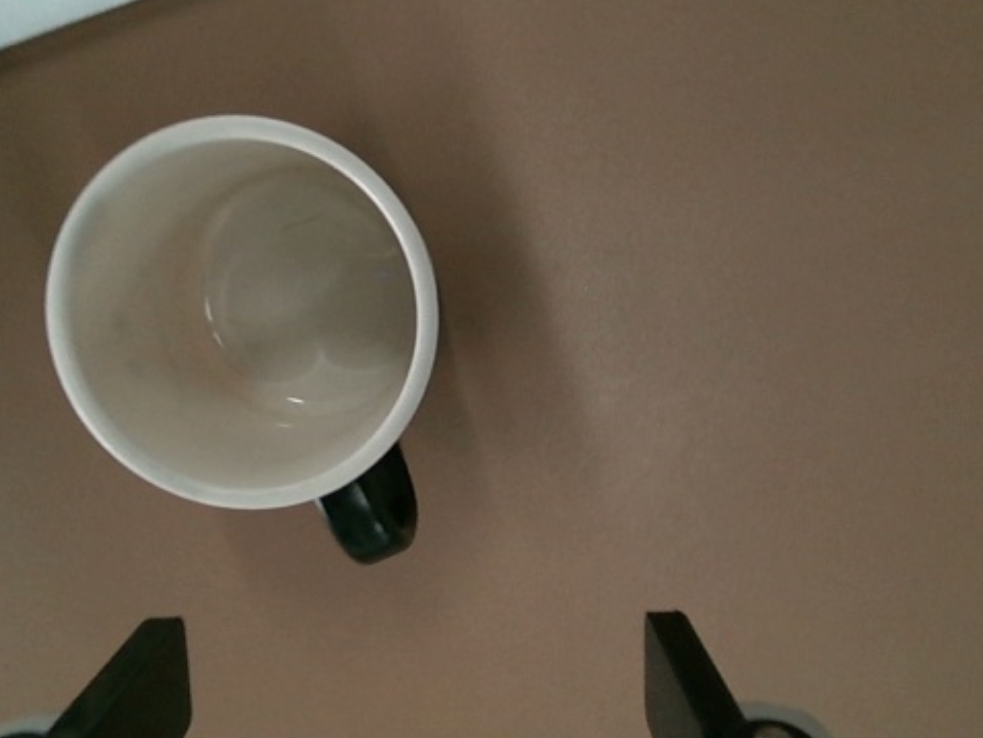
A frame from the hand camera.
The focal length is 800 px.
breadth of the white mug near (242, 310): 4 inches.
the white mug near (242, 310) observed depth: 11 inches.
